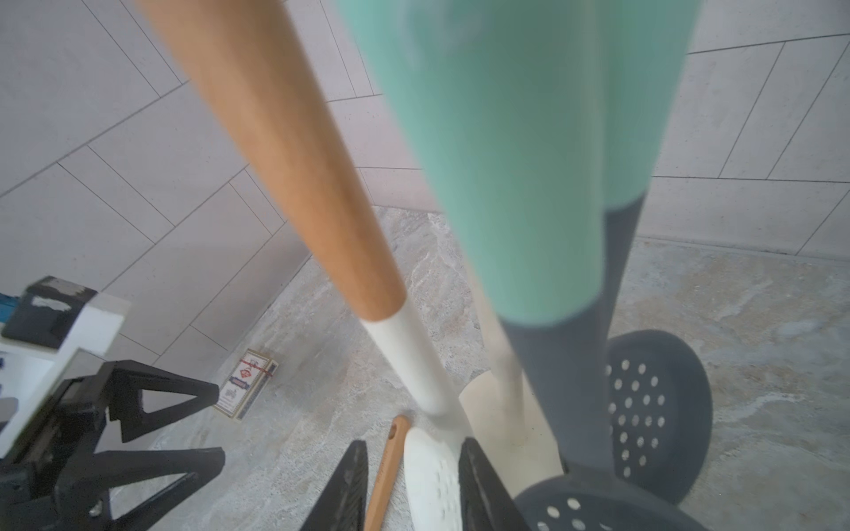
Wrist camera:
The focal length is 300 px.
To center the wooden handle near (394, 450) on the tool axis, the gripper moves 21 millimetres to the left and 213 millimetres down.
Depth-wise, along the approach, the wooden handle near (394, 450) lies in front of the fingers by 153 millimetres.
